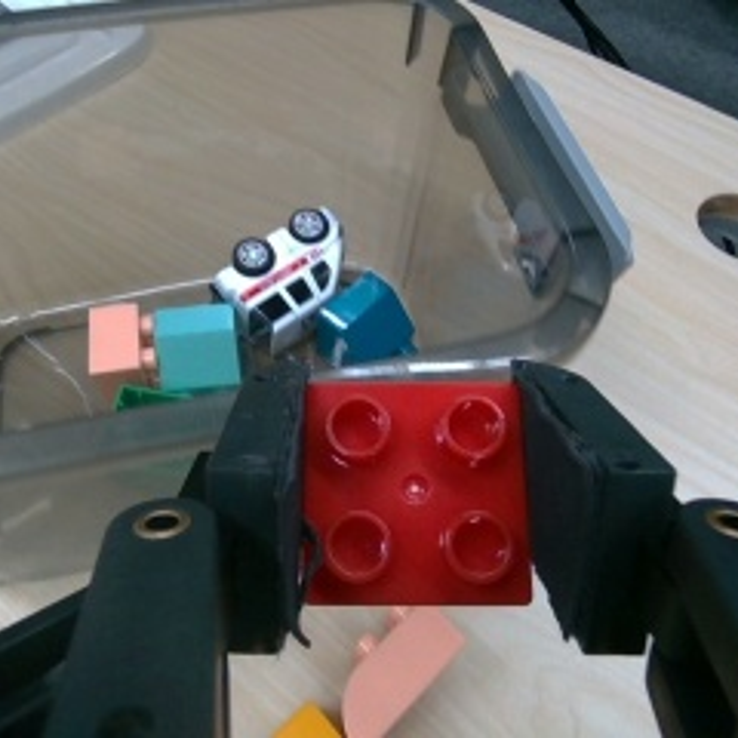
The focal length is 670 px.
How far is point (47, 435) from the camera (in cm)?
13.7
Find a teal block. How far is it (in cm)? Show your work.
Pixel: (198, 345)
Opposite edges: (159, 353), (238, 344)
Span in pixels = √((238 - 159)² + (353 - 344)²) = 80 px
Real span ≈ 3.3 cm
Distance from the camera = focal length · real span / span in pixels = 670 · 3.3 / 80 = 27.6 cm
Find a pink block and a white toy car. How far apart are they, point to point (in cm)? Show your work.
Pink block: at (401, 662), depth ≈ 20.7 cm
White toy car: at (278, 281), depth ≈ 27.1 cm
Offset across the image ≈ 13.4 cm
Depth offset = 27.1 - 20.7 = 6.4 cm
Distance = √(offset across the image² + depth offset²) = √(13.4² + 6.4²) = 14.8 cm
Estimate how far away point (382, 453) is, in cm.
9.5
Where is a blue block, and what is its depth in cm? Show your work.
Pixel: (364, 324)
Opposite edges: (317, 326), (404, 310)
Span in pixels = √((404 - 317)² + (326 - 310)²) = 88 px
Real span ≈ 3.8 cm
Distance from the camera = focal length · real span / span in pixels = 670 · 3.8 / 88 = 28.9 cm
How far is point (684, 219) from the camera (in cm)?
35.4
